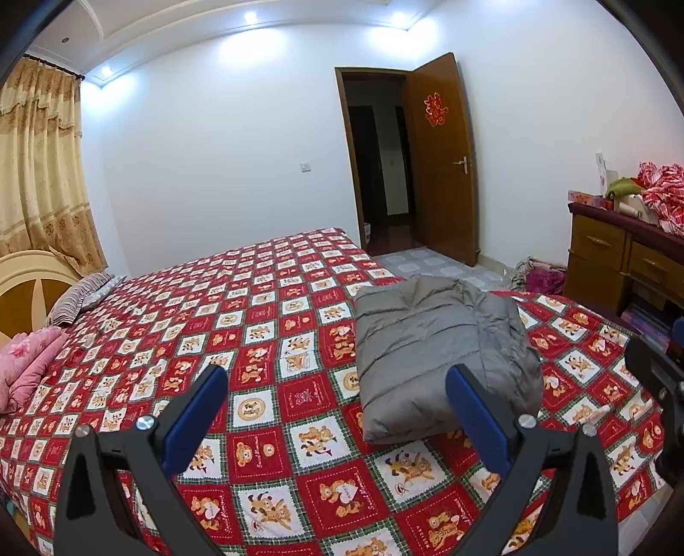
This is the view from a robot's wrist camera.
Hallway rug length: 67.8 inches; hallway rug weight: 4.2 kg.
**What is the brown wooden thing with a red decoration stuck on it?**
A door

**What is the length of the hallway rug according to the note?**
The hallway rug is 67.8 inches long.

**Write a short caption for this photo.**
A gripper reaches over a bed with a colourful patchwork-style cover in a white-walled bedroom.

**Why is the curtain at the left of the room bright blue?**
The curtain isn't blue; it is a golden-beige colour.

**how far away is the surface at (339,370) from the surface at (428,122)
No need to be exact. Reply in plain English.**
Straight-line distance, the surface at (428,122) to the surface at (339,370): 2.6 m.

